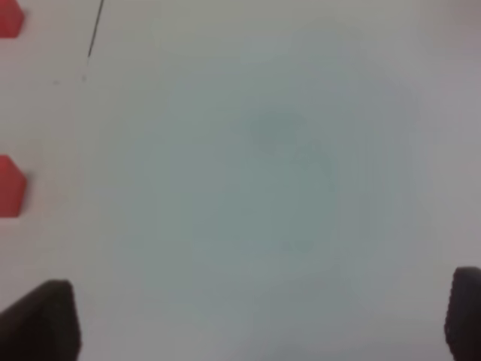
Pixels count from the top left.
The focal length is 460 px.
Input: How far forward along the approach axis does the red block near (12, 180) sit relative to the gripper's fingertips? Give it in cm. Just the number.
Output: 26.8
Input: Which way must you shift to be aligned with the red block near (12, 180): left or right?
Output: left
